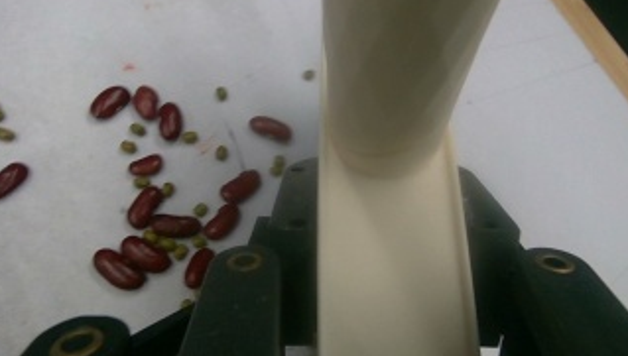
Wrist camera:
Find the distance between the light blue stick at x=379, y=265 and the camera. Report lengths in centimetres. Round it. Not in view
Find a cream handle and give the pixel. x=396, y=242
